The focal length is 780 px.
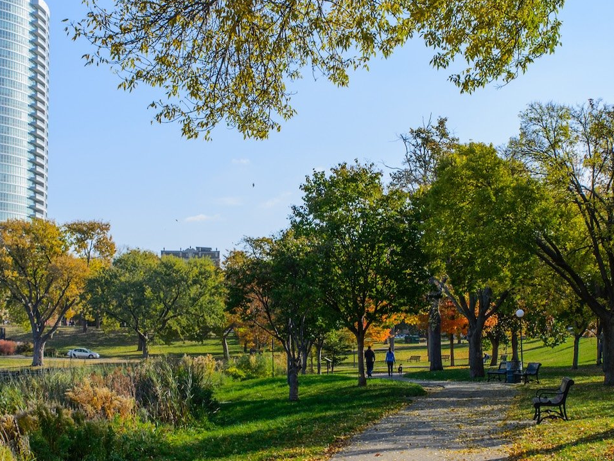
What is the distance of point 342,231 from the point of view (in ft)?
95.8

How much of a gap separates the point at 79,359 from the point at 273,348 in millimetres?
26222

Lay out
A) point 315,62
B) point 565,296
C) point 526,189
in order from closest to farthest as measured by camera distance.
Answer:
point 315,62, point 526,189, point 565,296

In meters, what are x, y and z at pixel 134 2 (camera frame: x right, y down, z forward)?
(-2.60, -3.45, 12.06)

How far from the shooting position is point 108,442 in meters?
14.8

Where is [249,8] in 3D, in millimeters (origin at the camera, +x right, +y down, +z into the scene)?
(-889, -3482, 12376)

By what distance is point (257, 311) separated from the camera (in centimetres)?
2774

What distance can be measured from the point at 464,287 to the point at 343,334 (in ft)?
77.1

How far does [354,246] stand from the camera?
2899 cm

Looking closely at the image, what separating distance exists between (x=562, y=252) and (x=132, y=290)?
157 feet

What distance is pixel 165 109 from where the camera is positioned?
42.5 ft

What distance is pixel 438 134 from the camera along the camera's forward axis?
37193 mm

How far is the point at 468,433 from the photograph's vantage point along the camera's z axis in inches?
573

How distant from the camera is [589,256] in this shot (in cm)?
2539

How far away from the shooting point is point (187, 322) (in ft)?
225

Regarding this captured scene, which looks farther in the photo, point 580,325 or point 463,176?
point 580,325

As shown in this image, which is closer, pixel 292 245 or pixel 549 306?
pixel 292 245

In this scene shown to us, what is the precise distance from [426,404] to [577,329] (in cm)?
2298

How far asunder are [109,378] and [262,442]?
797 cm

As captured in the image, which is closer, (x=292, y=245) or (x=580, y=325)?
(x=292, y=245)

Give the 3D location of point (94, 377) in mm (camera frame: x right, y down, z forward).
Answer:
(-6092, 4217, 22594)

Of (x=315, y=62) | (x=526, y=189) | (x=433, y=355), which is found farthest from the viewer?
(x=433, y=355)

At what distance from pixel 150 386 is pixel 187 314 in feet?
153
